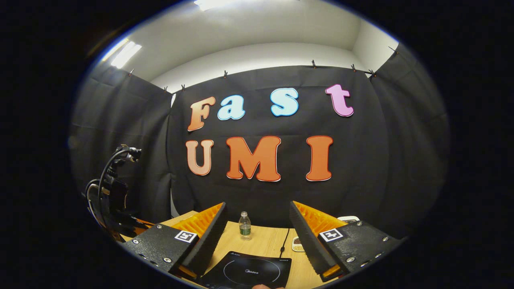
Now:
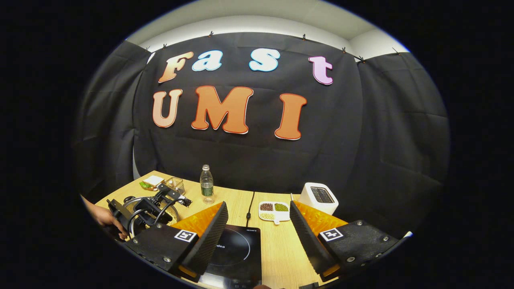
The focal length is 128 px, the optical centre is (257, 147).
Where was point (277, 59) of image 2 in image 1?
[296, 99]
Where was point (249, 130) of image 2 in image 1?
[281, 177]
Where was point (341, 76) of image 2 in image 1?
[360, 101]
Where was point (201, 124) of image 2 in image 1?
[235, 174]
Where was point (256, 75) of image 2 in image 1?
[281, 121]
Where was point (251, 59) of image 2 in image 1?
[272, 103]
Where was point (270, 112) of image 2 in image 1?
[299, 157]
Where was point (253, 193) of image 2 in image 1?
[288, 230]
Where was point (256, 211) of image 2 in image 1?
[290, 244]
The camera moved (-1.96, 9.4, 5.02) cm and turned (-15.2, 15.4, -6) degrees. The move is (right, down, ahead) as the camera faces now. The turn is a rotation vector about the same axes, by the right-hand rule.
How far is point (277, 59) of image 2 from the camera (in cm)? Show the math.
In image 1: (296, 99)
Lens distortion: too large to triangulate
Depth by eye ~ 53.8 cm
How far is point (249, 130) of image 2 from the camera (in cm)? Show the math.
In image 1: (281, 177)
Lens distortion: too large to triangulate
Depth by eye ~ 60.5 cm
